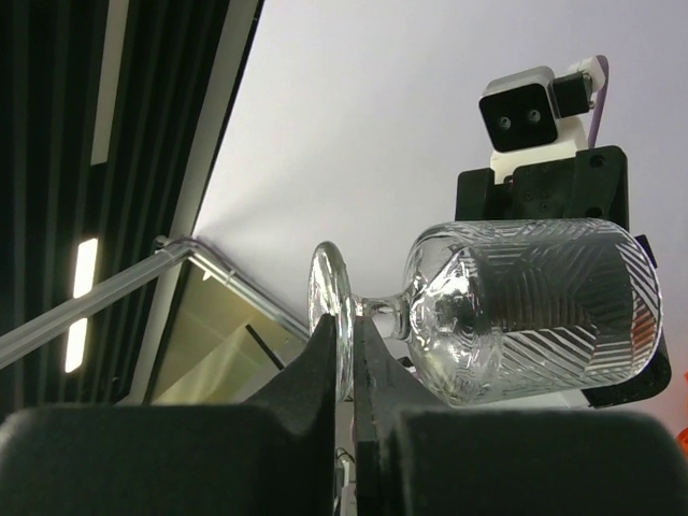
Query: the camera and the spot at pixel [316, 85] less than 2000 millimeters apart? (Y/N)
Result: Y
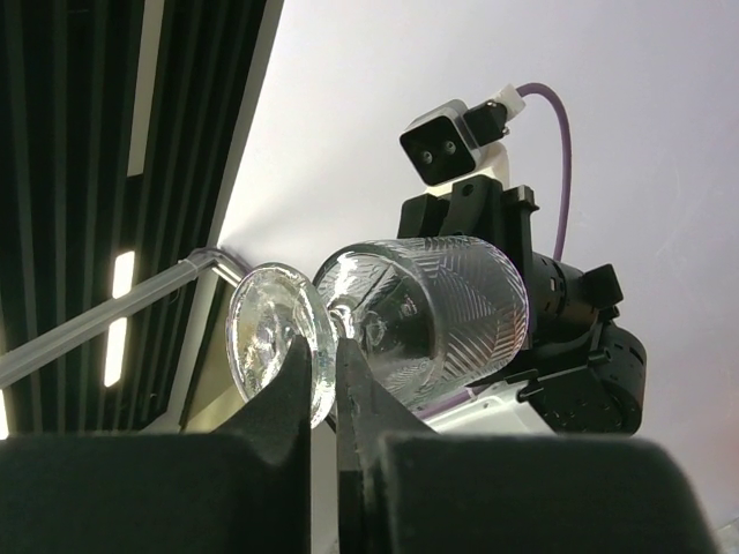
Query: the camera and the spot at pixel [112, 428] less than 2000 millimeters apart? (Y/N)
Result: N
